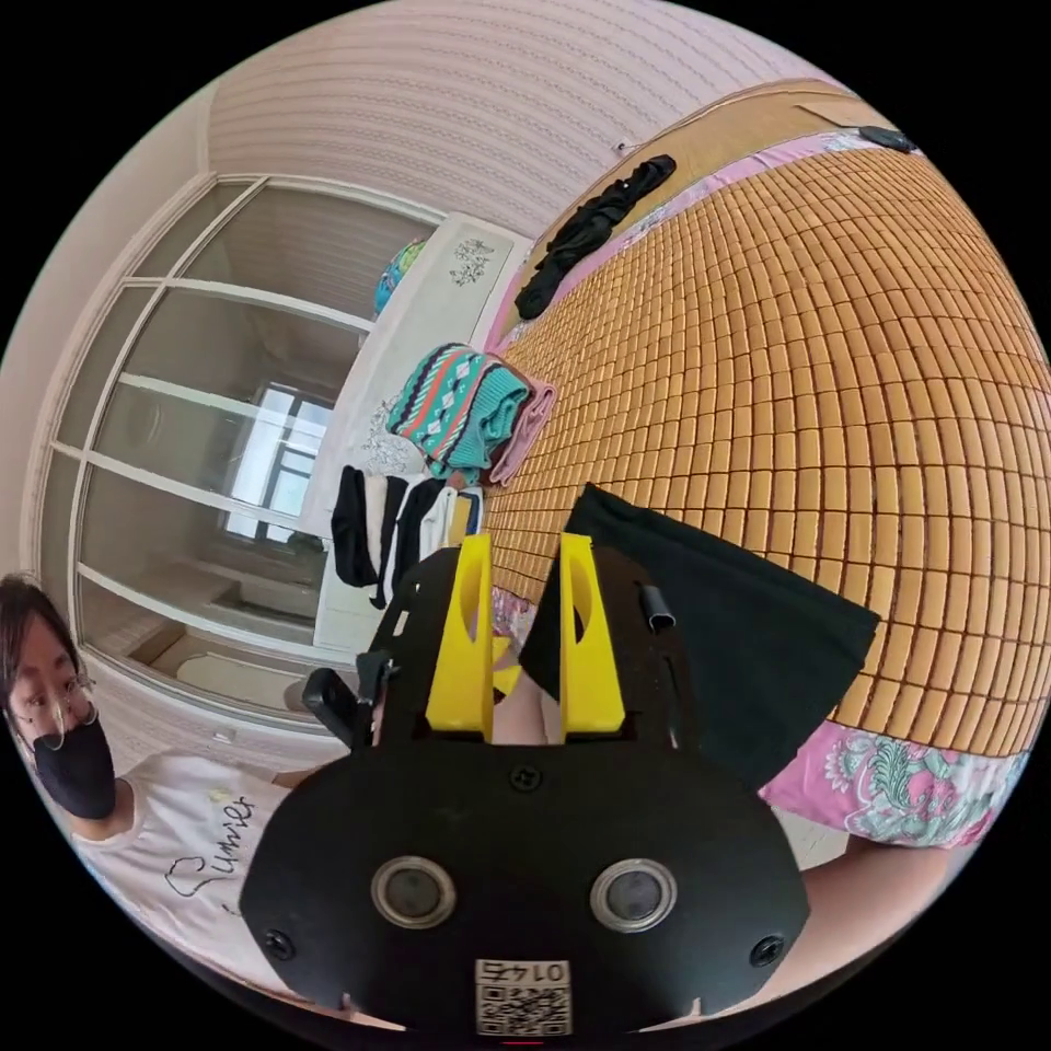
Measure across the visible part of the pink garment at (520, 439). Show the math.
True span ≈ 26.5 cm
Endpoints: (503, 485), (543, 383)
Span in pixels = √((543 - 503)² + (485 - 383)²) = 110 px
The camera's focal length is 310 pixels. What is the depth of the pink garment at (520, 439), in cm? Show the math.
Depth = focal length · true span / span in pixels = 310 · 26.5 / 110 = 74.7 cm
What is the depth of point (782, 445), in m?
0.247
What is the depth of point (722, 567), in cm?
27.1
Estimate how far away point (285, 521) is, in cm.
116.5
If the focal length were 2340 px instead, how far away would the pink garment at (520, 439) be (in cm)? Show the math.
Depth = focal length · true span / span in pixels = 2340 · 26.5 / 110 = 563.7 cm
